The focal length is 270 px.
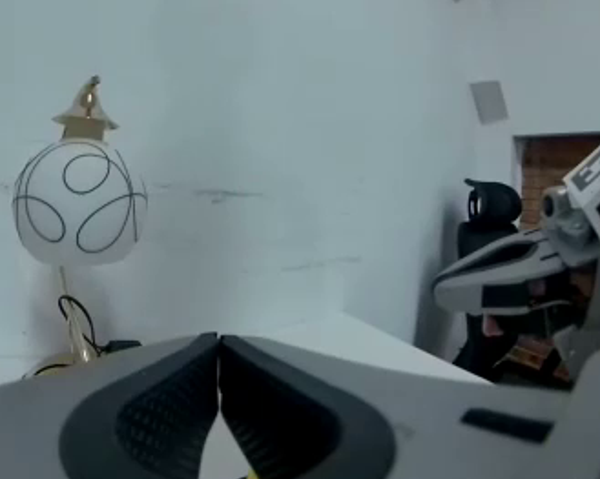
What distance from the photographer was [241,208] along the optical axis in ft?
1.65

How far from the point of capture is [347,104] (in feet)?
2.11

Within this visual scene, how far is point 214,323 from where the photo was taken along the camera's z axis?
1.682 ft

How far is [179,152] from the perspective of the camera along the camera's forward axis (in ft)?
1.34

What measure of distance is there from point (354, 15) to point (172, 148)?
2.096 ft

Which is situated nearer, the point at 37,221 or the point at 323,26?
the point at 37,221

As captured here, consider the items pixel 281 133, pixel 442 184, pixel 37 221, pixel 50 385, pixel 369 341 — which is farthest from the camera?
pixel 442 184

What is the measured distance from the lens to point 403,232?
89.4 centimetres

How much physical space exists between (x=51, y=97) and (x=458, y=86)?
1.46 meters

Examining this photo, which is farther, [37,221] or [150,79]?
[150,79]

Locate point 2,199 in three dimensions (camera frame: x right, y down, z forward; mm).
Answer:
(-414, -44, 243)

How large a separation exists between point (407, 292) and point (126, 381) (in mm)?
1022

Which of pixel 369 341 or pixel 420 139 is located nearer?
pixel 369 341

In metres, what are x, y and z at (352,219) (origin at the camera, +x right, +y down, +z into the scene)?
(0.134, -0.049, 0.715)

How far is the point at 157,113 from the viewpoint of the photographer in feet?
1.22

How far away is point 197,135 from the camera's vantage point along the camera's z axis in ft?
1.39

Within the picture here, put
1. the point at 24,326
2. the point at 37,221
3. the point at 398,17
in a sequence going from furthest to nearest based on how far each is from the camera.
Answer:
the point at 398,17 > the point at 24,326 > the point at 37,221

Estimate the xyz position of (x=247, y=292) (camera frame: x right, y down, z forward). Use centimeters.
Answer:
(-10.2, 10.8, 54.7)

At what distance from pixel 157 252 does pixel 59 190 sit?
273 mm

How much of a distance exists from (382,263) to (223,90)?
2.111 ft

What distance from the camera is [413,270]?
981 millimetres

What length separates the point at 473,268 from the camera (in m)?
0.25

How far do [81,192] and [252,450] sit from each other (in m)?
0.20
